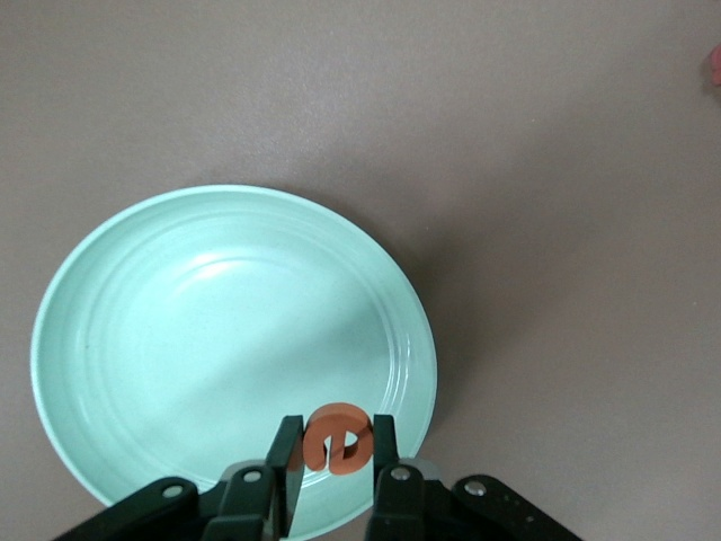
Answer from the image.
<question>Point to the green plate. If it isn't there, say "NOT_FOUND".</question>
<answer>(204, 339)</answer>
